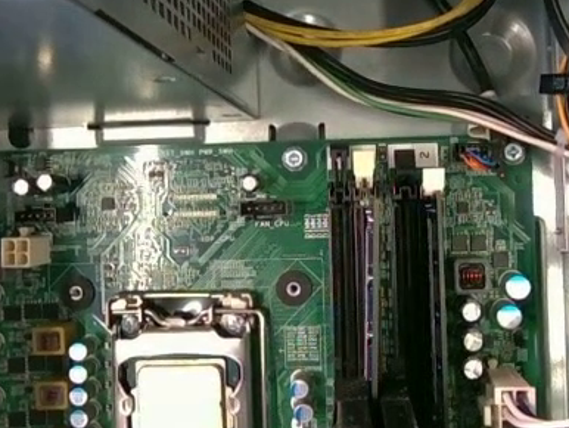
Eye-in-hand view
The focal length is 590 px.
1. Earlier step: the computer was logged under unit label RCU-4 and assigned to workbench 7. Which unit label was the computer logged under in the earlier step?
The computer was logged under unit label RCU-4.
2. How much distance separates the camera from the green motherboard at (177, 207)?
about 0.203 m
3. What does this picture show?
The picture shows the interior of an open desktop computer, with its motherboard and cabling visible.
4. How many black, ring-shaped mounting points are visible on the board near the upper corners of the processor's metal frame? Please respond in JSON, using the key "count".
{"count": 2}
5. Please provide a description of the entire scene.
The photo shows the inside of a metal computer case, in which a green circuit board is mounted. A processor in a metal retention frame is at the lower left of the centre, with memory slots to its right. A perforated metal housing is at the upper left, and bundles of yellow, black, green and white cables run across the top.
